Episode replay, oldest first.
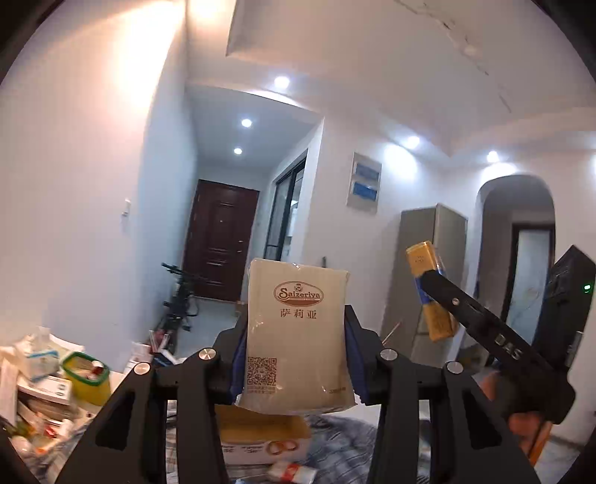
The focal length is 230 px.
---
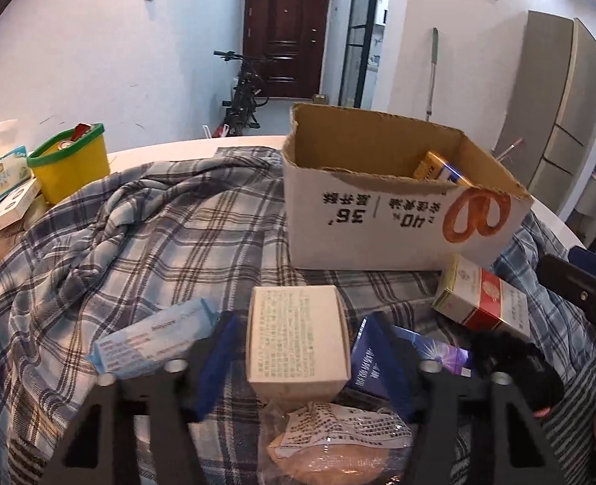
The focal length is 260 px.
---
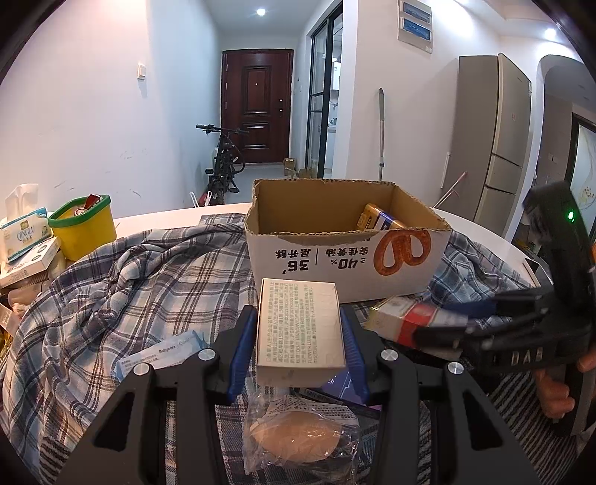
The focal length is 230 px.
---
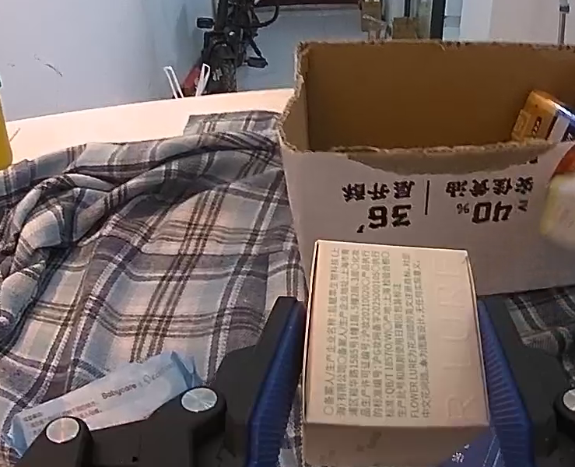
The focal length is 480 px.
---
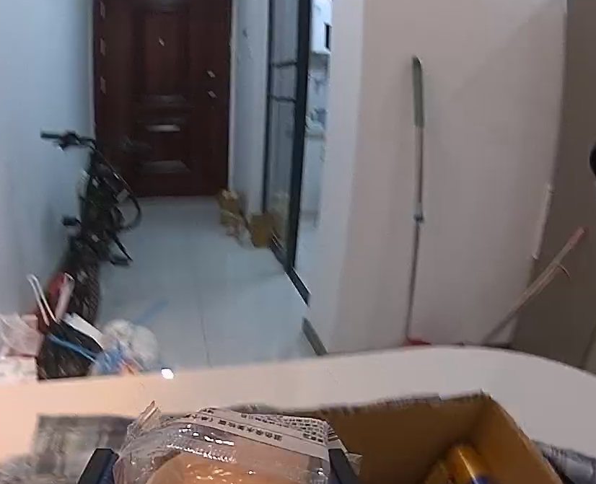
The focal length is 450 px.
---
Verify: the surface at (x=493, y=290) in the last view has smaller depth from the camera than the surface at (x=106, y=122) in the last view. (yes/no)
Yes

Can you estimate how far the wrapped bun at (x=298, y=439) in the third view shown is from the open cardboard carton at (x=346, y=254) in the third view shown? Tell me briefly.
Somewhere around 0.16 m.

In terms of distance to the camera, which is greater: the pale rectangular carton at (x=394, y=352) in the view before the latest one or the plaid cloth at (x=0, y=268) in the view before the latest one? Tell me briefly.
The more distant is the plaid cloth.

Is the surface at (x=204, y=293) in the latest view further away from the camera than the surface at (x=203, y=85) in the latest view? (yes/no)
No

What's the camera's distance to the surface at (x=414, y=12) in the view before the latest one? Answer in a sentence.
The camera is 2.70 m from the surface at (x=414, y=12) in the view before the latest one.

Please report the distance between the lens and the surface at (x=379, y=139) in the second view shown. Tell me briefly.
It's 0.25 m away.

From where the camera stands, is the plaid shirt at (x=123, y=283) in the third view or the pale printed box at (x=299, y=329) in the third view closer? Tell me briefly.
Should be the pale printed box.

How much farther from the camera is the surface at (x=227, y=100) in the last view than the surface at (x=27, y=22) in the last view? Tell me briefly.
It's 2.22 m deeper.

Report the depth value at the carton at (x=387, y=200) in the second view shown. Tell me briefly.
Approximately 0.16 m.

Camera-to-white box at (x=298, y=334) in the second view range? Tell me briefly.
Maybe 0.11 m.

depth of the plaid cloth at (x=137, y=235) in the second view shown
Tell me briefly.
Depth: 0.22 m.

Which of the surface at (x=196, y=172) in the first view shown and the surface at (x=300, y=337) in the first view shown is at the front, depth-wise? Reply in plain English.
Going with the surface at (x=300, y=337) in the first view shown.

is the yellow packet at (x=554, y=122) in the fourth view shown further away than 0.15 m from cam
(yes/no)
Yes

